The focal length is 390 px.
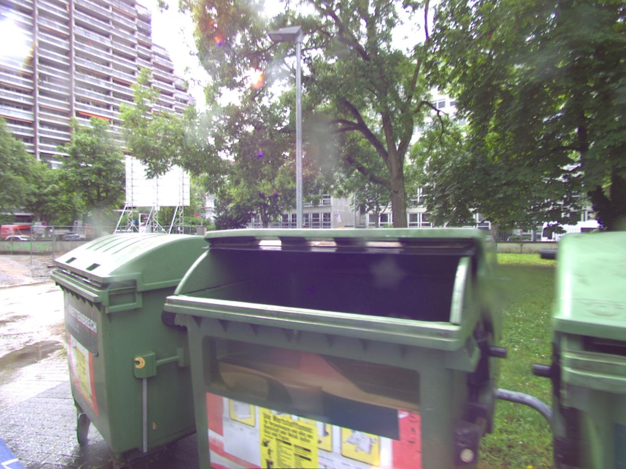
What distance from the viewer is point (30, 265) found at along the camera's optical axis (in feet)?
59.1

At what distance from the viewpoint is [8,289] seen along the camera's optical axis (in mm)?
9903

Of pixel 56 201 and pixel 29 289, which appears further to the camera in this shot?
pixel 56 201

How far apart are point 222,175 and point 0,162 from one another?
33262 millimetres

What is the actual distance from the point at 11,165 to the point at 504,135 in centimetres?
4305

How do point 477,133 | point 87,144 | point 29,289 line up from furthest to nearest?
point 87,144, point 477,133, point 29,289

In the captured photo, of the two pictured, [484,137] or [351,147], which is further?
[484,137]

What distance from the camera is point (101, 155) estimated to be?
1307 inches

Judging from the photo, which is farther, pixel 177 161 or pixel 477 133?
pixel 477 133

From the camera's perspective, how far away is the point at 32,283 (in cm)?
1118

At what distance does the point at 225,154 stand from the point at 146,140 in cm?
313

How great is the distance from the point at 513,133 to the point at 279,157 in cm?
876

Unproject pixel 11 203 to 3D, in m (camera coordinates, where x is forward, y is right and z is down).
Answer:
(33.26, -26.99, -2.68)

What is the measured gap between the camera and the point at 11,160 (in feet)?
115

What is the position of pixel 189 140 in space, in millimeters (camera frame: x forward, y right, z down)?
(8831, -2865, -2119)

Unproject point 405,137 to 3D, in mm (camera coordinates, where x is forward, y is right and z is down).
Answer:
(12670, 2933, -3011)

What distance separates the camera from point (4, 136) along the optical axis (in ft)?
117

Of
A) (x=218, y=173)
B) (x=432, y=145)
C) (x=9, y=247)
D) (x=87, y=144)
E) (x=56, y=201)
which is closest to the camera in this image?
(x=218, y=173)

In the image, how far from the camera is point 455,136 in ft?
62.6

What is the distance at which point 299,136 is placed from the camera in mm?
6186

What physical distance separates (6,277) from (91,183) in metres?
20.5

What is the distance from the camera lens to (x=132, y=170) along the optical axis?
2768 centimetres

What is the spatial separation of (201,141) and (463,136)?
1333 cm
